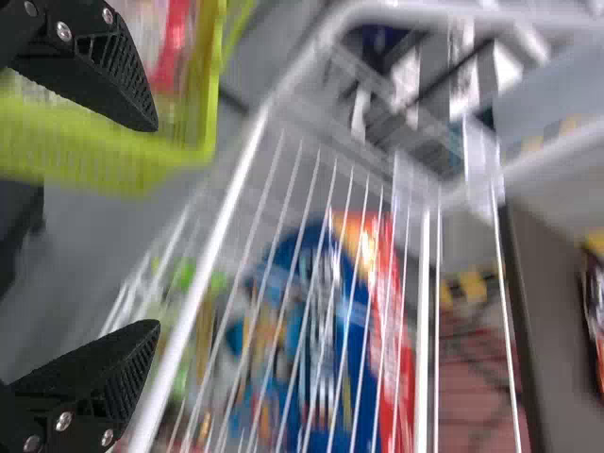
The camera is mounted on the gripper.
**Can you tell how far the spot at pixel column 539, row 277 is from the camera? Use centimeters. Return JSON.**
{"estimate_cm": 97.1}

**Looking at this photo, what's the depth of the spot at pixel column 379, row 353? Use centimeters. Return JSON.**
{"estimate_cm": 38.4}

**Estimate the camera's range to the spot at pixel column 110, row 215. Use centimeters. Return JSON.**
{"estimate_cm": 113.1}

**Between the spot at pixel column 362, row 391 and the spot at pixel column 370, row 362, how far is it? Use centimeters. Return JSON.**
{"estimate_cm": 2.8}

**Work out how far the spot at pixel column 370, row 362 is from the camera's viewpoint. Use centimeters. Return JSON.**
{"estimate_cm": 37.9}

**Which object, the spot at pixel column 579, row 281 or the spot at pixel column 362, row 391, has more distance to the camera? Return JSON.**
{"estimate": "spot at pixel column 579, row 281"}

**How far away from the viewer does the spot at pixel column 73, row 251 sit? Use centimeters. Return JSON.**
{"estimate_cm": 104.4}

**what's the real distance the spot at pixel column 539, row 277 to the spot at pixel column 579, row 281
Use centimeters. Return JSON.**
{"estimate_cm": 23.3}

